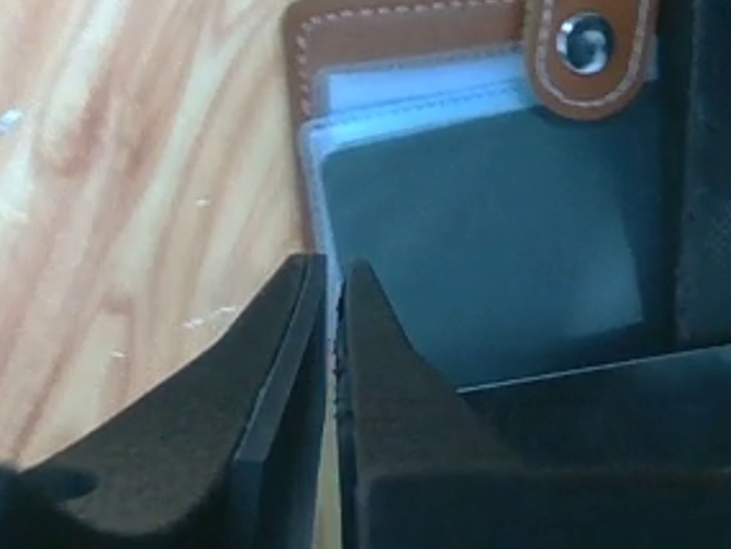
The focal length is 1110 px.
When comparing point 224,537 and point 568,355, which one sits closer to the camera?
point 224,537

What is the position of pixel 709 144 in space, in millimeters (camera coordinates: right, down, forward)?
(54, -20, 171)

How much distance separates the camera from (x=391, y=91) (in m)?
0.177

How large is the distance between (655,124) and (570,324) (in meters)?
0.036

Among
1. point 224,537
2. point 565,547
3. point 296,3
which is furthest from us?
point 296,3

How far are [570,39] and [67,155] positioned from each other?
84 mm

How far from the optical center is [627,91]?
18.2 cm

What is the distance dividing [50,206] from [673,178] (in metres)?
0.101

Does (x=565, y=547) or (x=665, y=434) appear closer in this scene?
(x=565, y=547)

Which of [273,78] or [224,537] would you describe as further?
[273,78]

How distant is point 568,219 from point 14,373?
0.094 meters

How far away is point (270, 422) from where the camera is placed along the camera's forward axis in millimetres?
90

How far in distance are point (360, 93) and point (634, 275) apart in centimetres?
5.6

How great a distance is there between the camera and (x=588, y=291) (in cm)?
18.6

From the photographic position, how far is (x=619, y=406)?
0.186 m

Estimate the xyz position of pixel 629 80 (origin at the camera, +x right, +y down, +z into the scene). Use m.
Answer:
(0.044, -0.032, 0.181)

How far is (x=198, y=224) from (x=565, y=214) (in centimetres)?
6.1

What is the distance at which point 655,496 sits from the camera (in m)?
0.034

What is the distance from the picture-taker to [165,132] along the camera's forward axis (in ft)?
0.582

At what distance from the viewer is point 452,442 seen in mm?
85

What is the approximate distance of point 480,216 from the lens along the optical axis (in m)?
0.183

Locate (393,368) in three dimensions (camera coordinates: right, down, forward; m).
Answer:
(0.003, 0.008, 0.103)

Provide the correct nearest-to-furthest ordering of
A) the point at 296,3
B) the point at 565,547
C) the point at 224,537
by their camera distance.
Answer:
the point at 565,547
the point at 224,537
the point at 296,3
